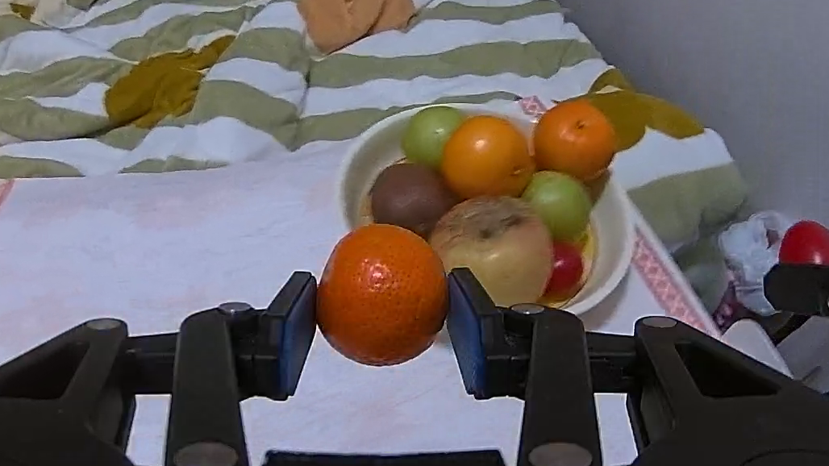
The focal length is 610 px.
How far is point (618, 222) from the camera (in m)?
0.390
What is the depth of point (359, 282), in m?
0.139
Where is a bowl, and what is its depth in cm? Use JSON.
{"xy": [374, 149], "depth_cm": 42.9}
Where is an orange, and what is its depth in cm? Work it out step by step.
Location: (383, 294)
Edge pixels: (361, 363), (406, 229)
Apparent size = sqrt((406 - 361)^2 + (363 - 229)^2) = 141 px
Physical size: about 3.5 cm
Depth = focal length * physical size / apparent size = 610 * 3.5 / 141 = 15.1 cm
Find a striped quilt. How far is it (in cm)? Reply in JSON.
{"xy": [110, 47], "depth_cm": 89.4}
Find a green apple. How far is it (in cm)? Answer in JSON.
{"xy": [563, 204], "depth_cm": 37.1}
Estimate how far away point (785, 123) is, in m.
0.763
